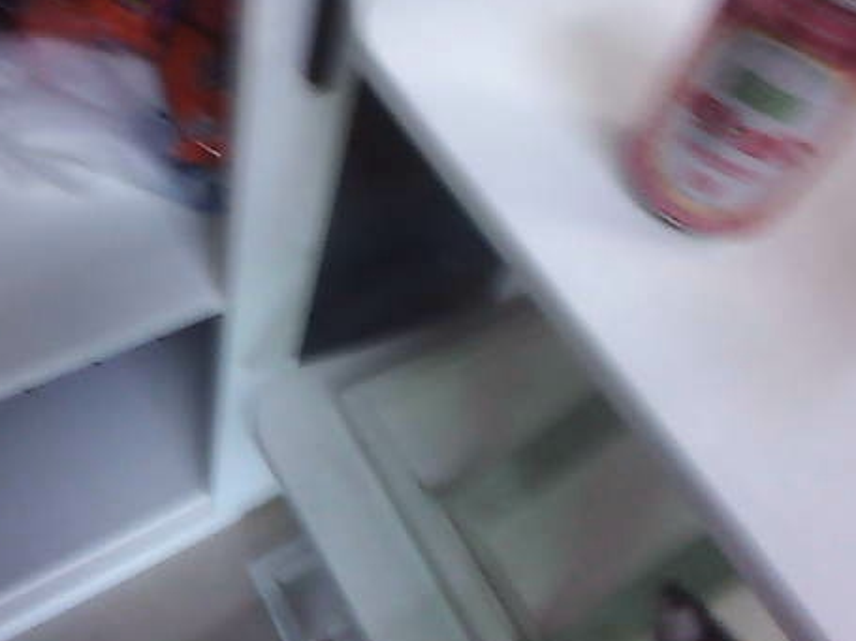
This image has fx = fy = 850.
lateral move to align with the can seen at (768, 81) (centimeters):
14 to the right
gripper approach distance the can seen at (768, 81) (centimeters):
22
